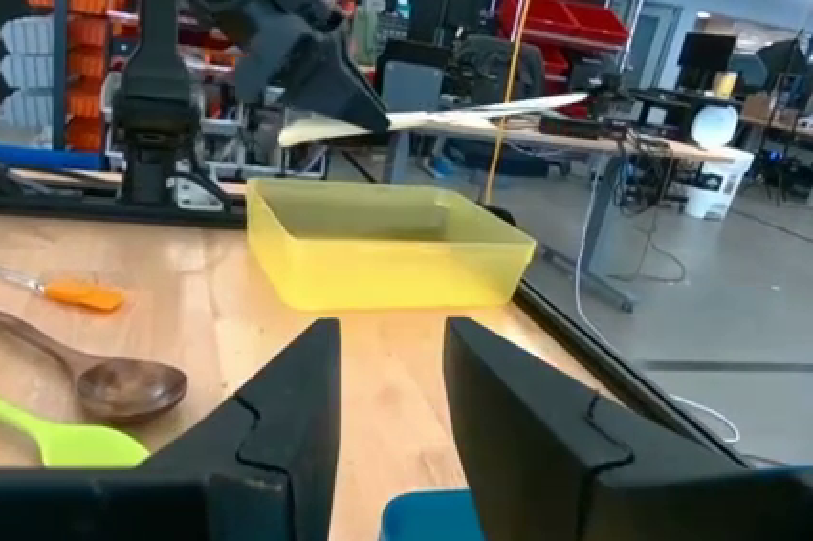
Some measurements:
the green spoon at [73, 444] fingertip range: 27.0 cm
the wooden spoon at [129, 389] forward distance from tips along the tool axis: 22.1 cm
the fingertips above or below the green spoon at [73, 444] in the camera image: above
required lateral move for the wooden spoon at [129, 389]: left
